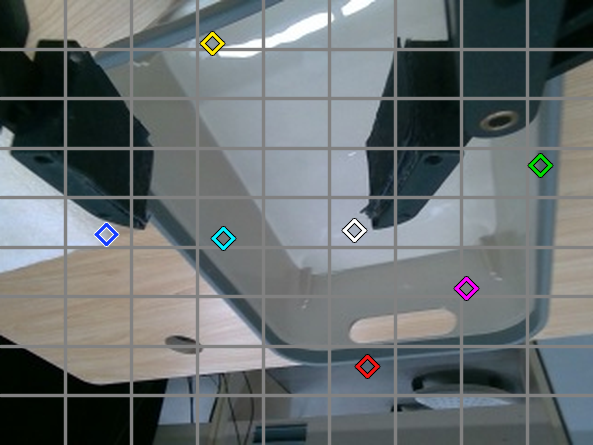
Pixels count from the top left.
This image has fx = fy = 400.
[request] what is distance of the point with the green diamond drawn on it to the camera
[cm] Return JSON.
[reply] {"result_cm": 17.3}
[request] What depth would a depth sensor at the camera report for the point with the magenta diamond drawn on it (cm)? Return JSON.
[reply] {"result_cm": 31.1}
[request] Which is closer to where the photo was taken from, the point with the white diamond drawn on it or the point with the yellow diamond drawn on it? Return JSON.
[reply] {"result": "point with the yellow diamond drawn on it"}
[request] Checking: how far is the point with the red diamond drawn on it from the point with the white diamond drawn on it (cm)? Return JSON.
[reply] {"result_cm": 160.0}
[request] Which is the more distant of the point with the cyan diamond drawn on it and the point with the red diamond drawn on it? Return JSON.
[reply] {"result": "point with the red diamond drawn on it"}
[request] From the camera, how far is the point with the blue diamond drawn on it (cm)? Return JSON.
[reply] {"result_cm": 29.5}
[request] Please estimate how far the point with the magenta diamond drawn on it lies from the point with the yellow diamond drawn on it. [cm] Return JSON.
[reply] {"result_cm": 25.1}
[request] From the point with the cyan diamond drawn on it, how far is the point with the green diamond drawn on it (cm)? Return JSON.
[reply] {"result_cm": 18.6}
